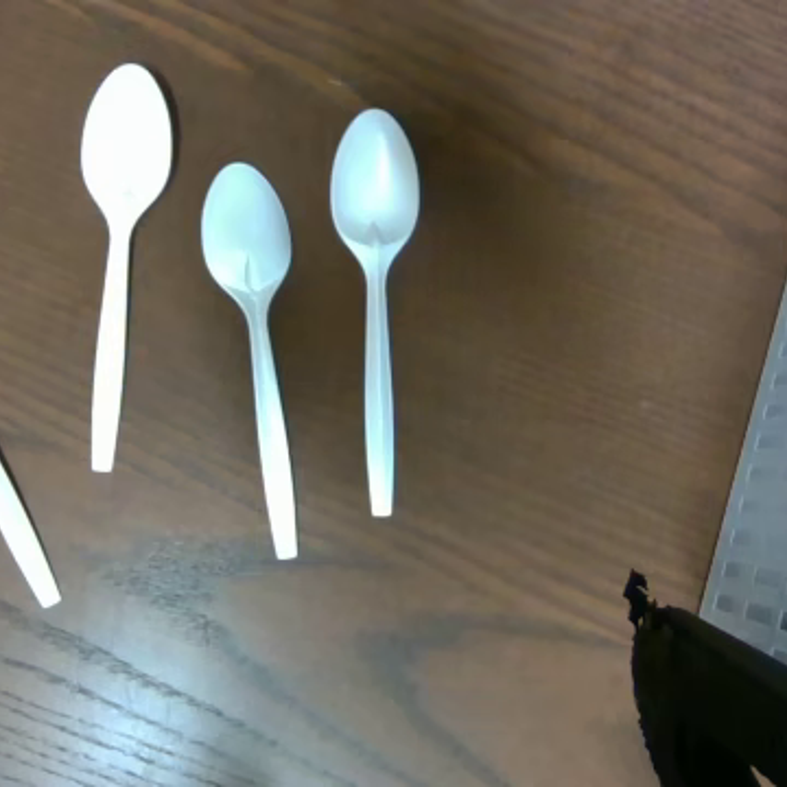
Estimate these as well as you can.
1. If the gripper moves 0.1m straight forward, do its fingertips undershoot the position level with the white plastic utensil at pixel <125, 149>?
yes
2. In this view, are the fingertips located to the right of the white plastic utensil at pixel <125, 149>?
yes
